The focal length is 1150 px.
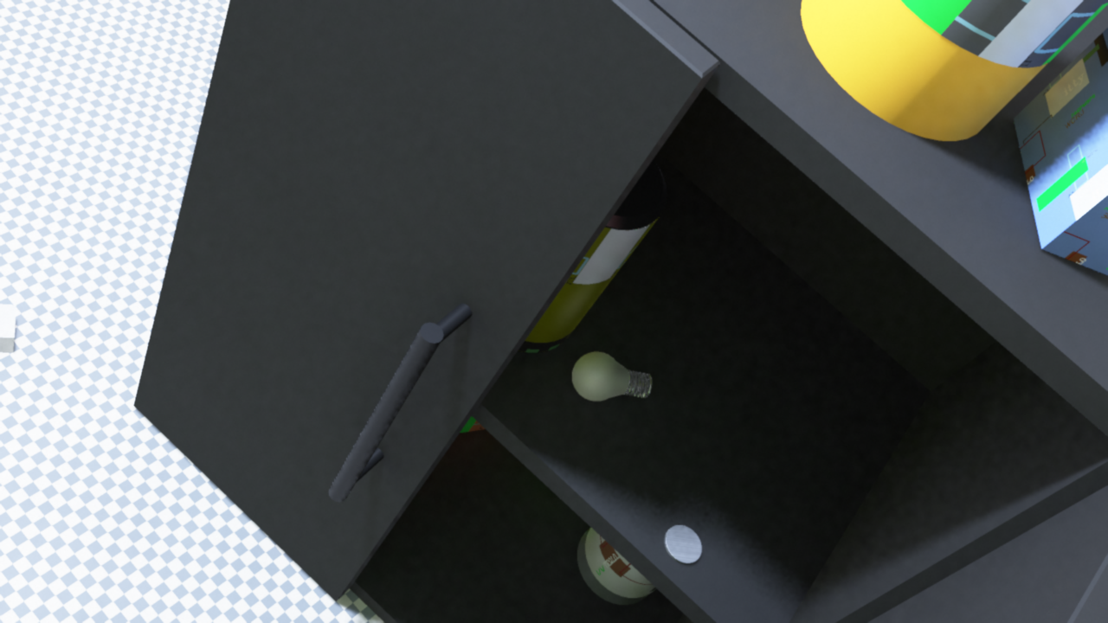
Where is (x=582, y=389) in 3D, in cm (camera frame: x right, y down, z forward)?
(1.5, 4.2, 61.4)

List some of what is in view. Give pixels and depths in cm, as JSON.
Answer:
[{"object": "bulb", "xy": [608, 378], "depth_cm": 61.0}]

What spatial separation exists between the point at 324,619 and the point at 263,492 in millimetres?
97

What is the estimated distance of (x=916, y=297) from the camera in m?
0.710

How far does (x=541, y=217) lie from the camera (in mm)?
480

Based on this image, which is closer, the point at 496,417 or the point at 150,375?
the point at 496,417

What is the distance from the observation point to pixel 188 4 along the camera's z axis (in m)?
1.040

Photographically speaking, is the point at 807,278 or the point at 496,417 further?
the point at 807,278

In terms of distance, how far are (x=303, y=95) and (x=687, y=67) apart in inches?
8.05

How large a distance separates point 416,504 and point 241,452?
14.5 centimetres

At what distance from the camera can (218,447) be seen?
766mm

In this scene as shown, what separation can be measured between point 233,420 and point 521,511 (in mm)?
240

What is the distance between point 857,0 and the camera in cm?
41.4

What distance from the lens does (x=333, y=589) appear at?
2.557 ft

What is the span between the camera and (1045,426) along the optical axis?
49.3 centimetres

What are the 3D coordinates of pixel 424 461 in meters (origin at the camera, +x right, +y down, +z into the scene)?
(-0.071, 0.082, 0.630)

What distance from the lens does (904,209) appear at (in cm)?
40.3

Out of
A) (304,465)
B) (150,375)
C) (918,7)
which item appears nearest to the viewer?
(918,7)
